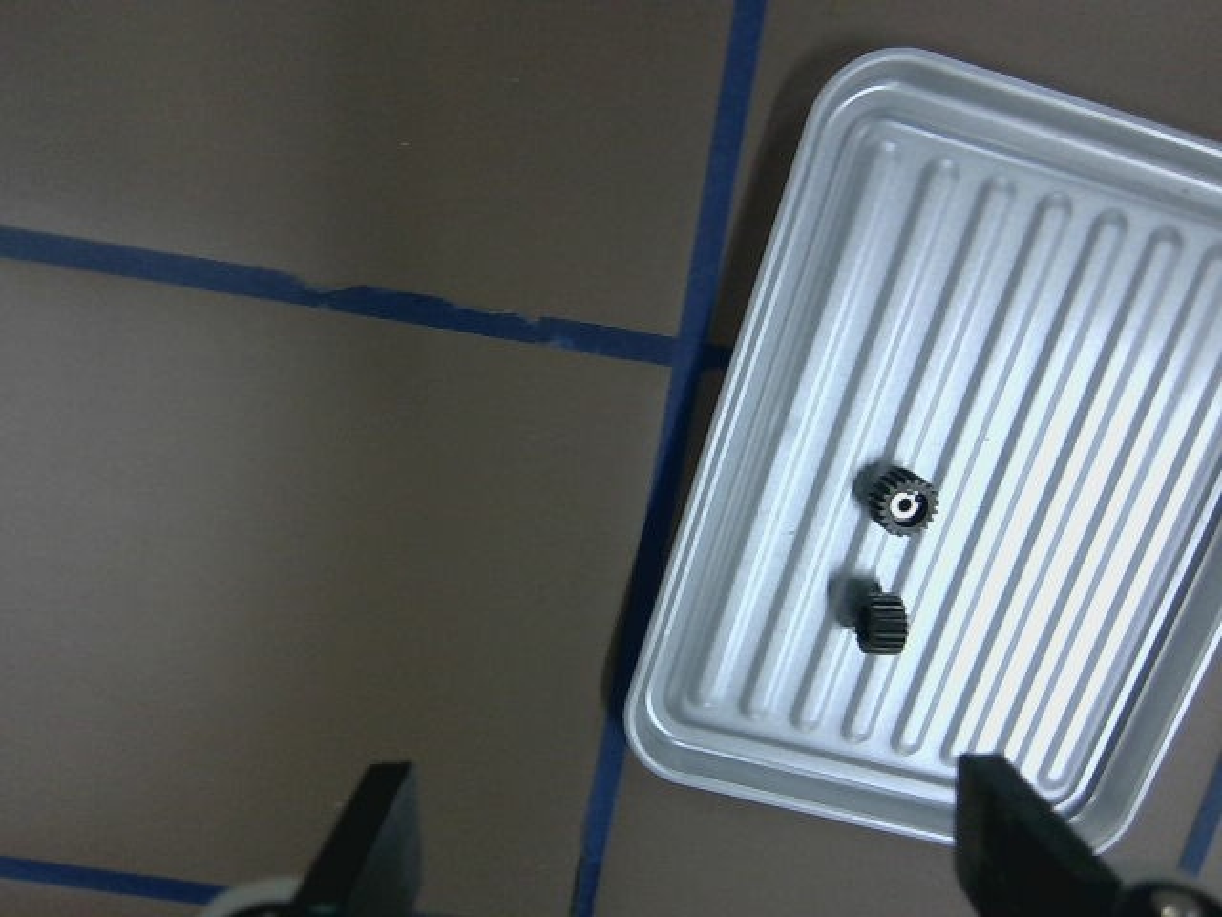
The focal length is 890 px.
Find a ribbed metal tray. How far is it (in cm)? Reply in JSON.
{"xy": [986, 304], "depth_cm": 29.6}
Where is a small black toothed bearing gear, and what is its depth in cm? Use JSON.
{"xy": [902, 497], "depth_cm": 30.3}
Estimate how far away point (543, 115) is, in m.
0.281
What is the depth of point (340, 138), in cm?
28.2
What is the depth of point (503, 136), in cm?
28.2
